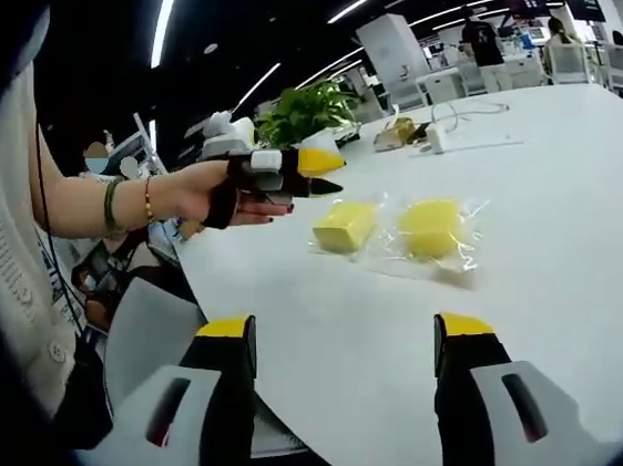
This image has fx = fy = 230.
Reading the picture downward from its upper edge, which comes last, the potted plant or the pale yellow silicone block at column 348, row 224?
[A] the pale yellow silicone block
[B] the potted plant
A

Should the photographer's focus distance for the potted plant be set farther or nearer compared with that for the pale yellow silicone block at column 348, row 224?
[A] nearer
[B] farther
B

